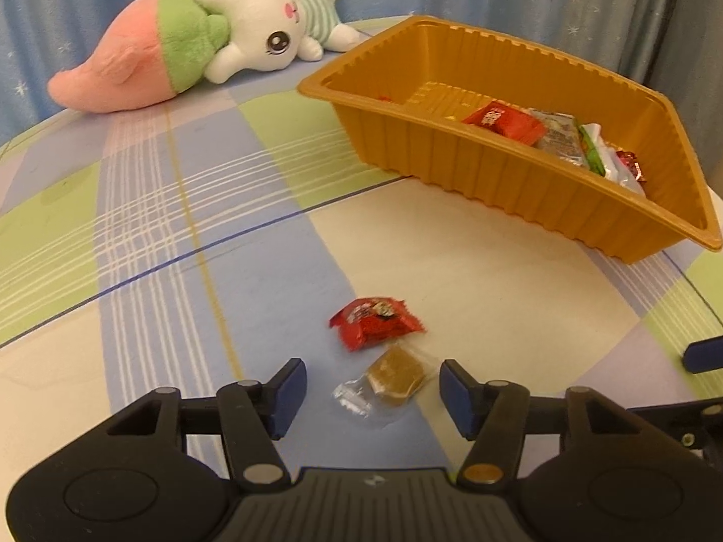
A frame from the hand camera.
Operator: The plush toy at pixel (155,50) or the red wrapper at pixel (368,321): which is wider in real life?
Robot: The plush toy.
Operator: in the photo, does the red wrapper have to go down or up to get to the orange plastic tray at pixel (435,68)?
Robot: Up.
Operator: For reaching the red wrapper, does the plush toy go up or down in the picture?
Robot: Down.
Operator: Moving the plush toy toward the orange plastic tray at pixel (435,68): is that a move to the left or to the right in this view?
Robot: Right.
Operator: The red wrapper is the destination. Which way should the plush toy be pushed: left or right?
Robot: Right.
Operator: Relative to the red wrapper, is the plush toy closer to or farther from the camera?
Robot: Farther.
Operator: When the orange plastic tray at pixel (435,68) is moved over to the red wrapper, does it end up farther from the camera or closer to it?
Robot: Closer.
